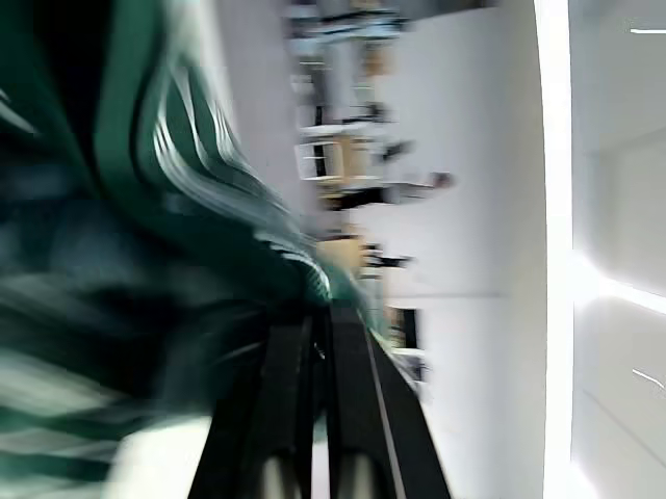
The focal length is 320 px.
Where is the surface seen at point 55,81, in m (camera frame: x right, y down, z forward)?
(-0.094, -0.065, 0.106)

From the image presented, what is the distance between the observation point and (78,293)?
108 mm

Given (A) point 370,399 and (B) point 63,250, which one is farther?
(B) point 63,250

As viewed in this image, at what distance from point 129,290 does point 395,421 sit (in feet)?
0.333

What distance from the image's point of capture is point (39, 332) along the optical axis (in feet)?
0.323

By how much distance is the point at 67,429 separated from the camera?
98mm

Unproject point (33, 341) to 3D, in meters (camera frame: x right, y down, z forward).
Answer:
(-0.092, 0.022, 0.097)

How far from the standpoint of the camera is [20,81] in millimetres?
101

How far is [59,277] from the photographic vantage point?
10.6 cm

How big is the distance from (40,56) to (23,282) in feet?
0.248

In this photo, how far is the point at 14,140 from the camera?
0.102 meters

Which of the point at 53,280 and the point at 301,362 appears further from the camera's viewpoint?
the point at 53,280

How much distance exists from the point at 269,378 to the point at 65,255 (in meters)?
0.092

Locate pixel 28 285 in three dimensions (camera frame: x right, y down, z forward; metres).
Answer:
(-0.096, 0.004, 0.099)

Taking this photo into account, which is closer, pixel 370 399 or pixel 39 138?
pixel 370 399

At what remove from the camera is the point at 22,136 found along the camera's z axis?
103 millimetres

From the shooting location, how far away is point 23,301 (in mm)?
97

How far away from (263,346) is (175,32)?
0.112 meters

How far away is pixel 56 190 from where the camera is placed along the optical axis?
0.356 feet

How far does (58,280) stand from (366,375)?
0.107 meters
